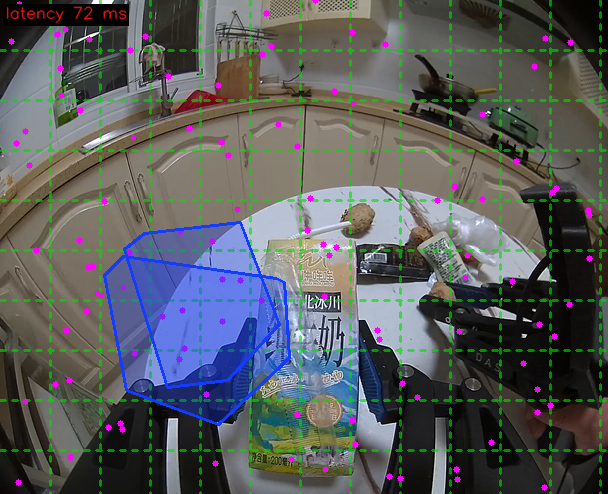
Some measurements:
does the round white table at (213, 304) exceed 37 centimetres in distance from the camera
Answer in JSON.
{"answer": false}
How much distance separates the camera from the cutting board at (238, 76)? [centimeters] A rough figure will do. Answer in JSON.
{"answer_cm": 83}
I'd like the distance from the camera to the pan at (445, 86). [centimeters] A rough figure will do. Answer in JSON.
{"answer_cm": 68}
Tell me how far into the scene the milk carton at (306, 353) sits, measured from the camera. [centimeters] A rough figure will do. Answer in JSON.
{"answer_cm": 10}
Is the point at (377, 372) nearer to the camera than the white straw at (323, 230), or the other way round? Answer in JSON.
{"answer": "point at (377, 372)"}
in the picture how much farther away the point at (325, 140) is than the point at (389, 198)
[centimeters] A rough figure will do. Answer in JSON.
{"answer_cm": 72}
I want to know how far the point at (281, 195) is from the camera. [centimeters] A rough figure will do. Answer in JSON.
{"answer_cm": 119}
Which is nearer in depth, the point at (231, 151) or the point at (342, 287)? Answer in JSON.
{"answer": "point at (342, 287)"}
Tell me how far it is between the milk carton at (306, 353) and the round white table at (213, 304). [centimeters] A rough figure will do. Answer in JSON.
{"answer_cm": 11}
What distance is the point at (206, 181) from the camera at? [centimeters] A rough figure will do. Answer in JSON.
{"answer_cm": 77}
